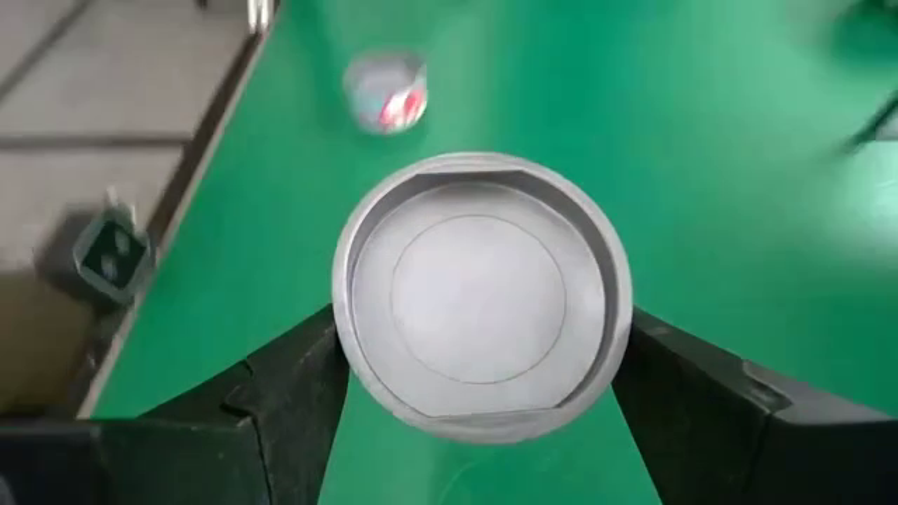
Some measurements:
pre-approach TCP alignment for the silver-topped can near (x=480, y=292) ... 0.3 cm left, 1.3 cm up.
